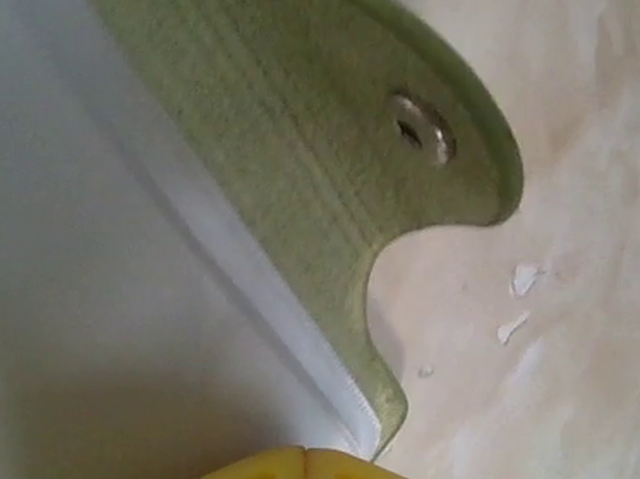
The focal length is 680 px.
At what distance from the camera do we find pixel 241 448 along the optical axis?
9.6 cm

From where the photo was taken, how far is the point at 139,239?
0.08 meters

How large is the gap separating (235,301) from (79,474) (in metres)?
0.03

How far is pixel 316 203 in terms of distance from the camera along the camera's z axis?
0.10 metres

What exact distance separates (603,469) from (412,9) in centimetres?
12.0

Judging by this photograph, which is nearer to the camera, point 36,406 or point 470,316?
point 36,406

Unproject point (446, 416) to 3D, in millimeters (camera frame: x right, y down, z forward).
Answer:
(23, 33, 125)

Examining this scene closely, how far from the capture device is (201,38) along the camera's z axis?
86mm

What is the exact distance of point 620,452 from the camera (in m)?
0.17

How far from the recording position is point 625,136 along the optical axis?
0.517 ft

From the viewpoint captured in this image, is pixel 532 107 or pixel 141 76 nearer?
pixel 141 76

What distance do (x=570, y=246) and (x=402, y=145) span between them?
0.06 m

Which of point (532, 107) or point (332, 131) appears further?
point (532, 107)

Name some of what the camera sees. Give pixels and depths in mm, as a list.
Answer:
- card holder (277,78): 93 mm

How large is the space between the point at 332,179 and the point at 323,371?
0.03 m

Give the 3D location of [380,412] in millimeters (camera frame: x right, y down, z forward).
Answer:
(10, 29, 113)

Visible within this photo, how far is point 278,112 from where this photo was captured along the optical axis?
0.309 feet

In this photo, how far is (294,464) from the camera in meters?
0.08
